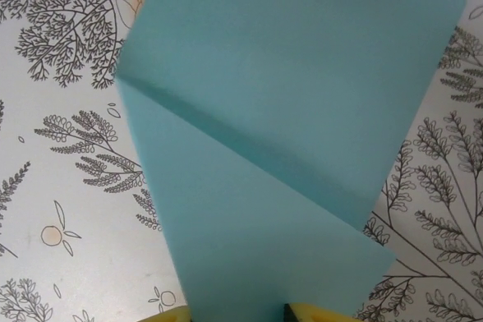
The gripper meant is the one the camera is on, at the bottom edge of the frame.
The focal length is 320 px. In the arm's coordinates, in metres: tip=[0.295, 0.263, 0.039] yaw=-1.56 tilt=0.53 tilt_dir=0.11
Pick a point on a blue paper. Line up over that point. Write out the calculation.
Blue paper: pixel (271, 108)
Spot straight below the gripper: (244, 313)
Offset right in the image ≈ 0.011 m
Offset up in the image ≈ 0.069 m
Image right, in the arm's axes = (cos(yaw), sin(yaw)) = (cos(-1.56), sin(-1.56)) = (0.011, -1.000)
Image up, in the arm's axes = (-sin(yaw), cos(yaw)) = (1.000, 0.011)
Move = offset right × image right + offset up × image up = 0.011 × (0.011, -1.000) + 0.069 × (1.000, 0.011) = (0.069, -0.010) m
Target = tip + move = (0.295, 0.263) + (0.069, -0.010) = (0.364, 0.253) m
Length of the move = √(0.069² + (-0.010)²) = 0.070 m
Already lined up (within 0.02 m)? 0.070 ≥ 0.02, so no
